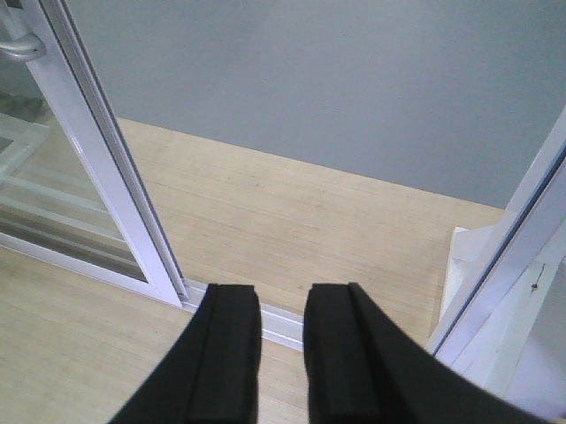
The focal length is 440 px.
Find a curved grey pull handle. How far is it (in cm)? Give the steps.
Location: (28, 48)
Endpoints: (18, 38), (25, 61)
Apparent size = √((25 - 18)² + (61 - 38)²) = 24 px
Real size ≈ 2.8 cm
Depth = focal length × real size / apparent size = 440 × 2.8 / 24 = 51.3 cm
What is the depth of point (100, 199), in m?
0.880
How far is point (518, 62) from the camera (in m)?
1.762
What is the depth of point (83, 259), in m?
1.178
